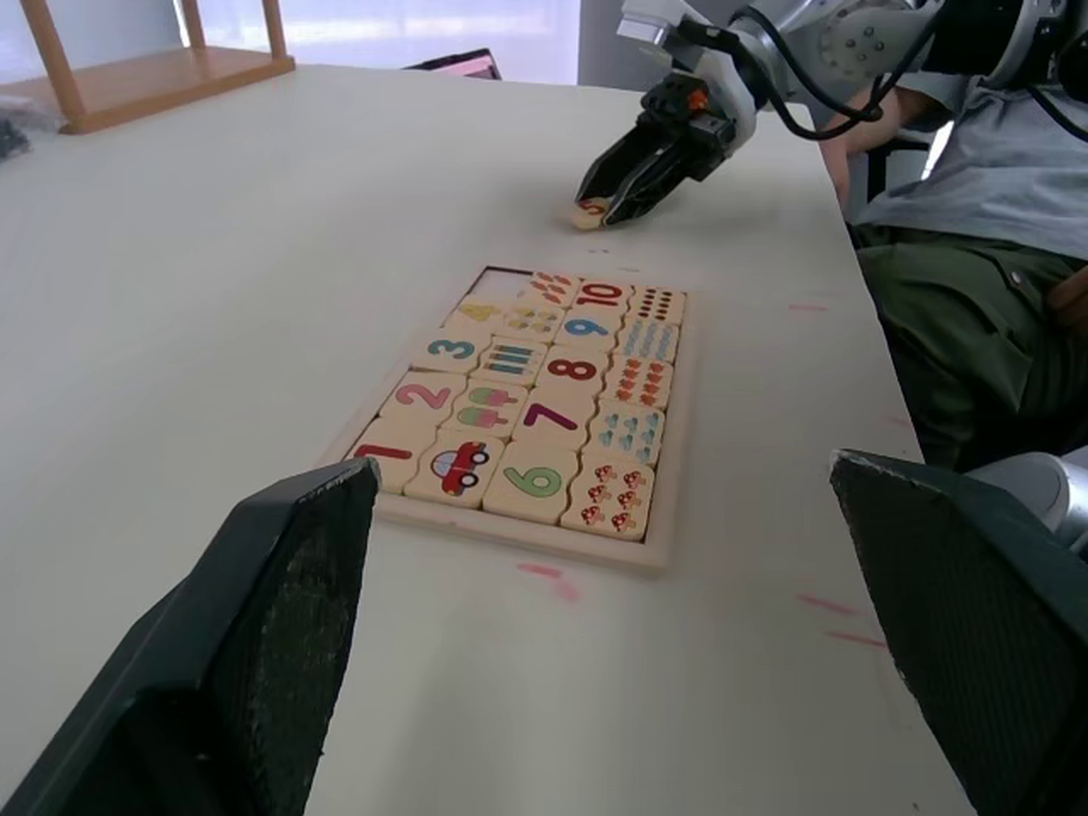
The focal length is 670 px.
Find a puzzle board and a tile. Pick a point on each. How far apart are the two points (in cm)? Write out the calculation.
Puzzle board: pixel (527, 425), depth ≈ 26.3 cm
Tile: pixel (534, 475), depth ≈ 24.0 cm
Offset across the image ≈ 1.7 cm
Depth offset = 26.3 - 24.0 = 2.3 cm
Distance = √(offset across the image² + depth offset²) = √(1.7² + 2.3²) = 2.9 cm
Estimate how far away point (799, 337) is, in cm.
33.5
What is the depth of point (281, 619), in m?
0.066
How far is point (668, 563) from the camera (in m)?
0.213
